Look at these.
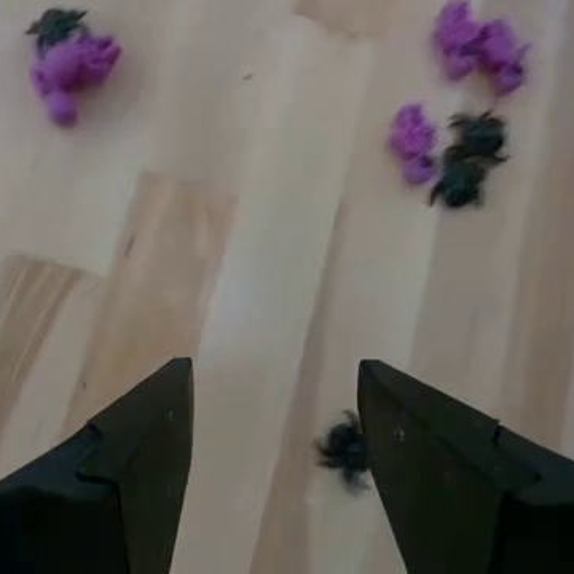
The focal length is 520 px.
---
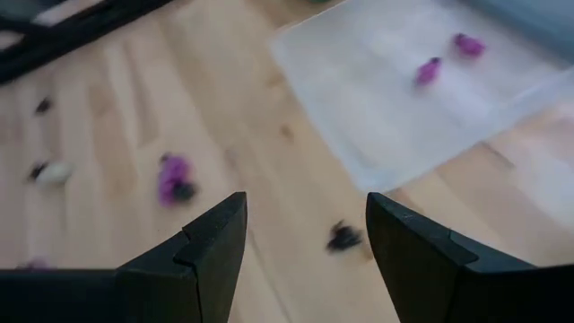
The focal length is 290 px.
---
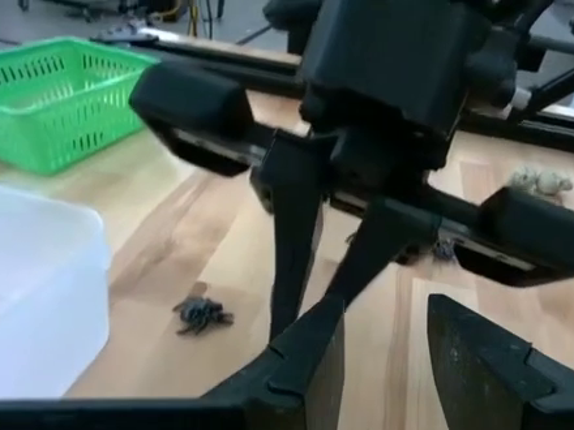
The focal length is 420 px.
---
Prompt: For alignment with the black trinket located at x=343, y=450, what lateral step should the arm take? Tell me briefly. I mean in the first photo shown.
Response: About 0.037 meters right.

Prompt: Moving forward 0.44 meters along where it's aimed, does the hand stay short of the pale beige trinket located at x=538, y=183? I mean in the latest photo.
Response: no

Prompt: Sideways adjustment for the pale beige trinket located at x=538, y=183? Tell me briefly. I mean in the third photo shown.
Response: It comes to 0.170 meters right.

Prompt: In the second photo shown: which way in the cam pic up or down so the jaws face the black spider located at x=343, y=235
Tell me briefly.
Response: I'd say down.

